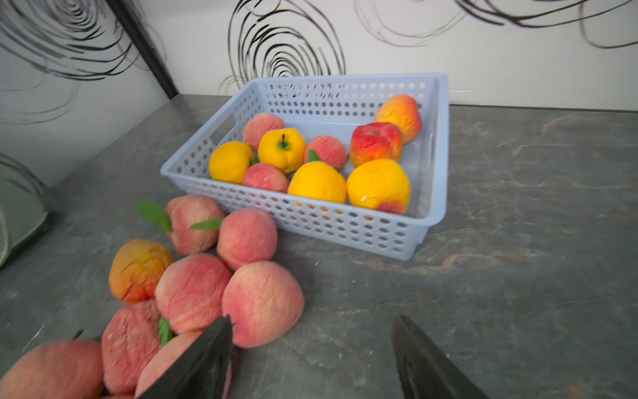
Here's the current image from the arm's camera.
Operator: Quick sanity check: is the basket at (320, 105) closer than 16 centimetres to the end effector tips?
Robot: No.
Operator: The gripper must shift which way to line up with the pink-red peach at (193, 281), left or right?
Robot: left
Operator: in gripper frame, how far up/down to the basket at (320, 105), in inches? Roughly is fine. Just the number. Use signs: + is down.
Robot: -2
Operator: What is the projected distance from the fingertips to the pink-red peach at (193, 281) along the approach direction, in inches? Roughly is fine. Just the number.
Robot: 4
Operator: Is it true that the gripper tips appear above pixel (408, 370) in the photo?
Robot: Yes.
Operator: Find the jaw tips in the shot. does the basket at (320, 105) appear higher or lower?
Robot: Higher.
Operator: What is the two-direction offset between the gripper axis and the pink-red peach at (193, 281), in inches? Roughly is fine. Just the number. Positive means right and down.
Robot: (-4, 3)
